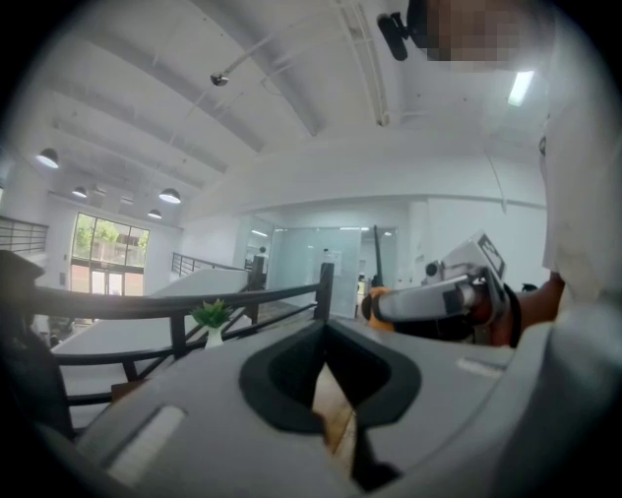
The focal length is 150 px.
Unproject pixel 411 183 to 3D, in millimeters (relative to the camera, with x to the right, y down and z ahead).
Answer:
(1285, -848, 1583)

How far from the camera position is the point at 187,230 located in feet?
16.429

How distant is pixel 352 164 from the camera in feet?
6.683

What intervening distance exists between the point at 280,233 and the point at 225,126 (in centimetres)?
344.0

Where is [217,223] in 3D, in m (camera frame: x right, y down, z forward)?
(-2.703, -0.725, 3.935)

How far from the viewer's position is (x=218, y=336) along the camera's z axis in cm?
52.1

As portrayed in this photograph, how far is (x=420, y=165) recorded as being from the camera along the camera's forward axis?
1.557 metres

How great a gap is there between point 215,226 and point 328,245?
133.42 inches

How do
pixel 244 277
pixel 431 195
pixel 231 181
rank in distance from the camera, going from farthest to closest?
pixel 231 181 → pixel 244 277 → pixel 431 195

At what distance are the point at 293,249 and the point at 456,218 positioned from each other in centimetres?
411.1

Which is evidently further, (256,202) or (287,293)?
(256,202)

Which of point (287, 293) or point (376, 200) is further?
point (376, 200)

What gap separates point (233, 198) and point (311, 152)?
7.186 feet

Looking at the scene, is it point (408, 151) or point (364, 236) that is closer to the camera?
point (408, 151)

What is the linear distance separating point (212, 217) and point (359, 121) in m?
4.299

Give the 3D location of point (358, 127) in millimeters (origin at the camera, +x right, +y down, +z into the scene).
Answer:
(809, -2142, 2100)

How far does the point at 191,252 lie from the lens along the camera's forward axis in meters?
4.513

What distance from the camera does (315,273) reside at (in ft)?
14.042

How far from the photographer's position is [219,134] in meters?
2.580

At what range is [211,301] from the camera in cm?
60.7

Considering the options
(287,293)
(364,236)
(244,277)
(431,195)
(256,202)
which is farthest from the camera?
(364,236)

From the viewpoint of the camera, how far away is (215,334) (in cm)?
50.8

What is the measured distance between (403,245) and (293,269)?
3.172 meters
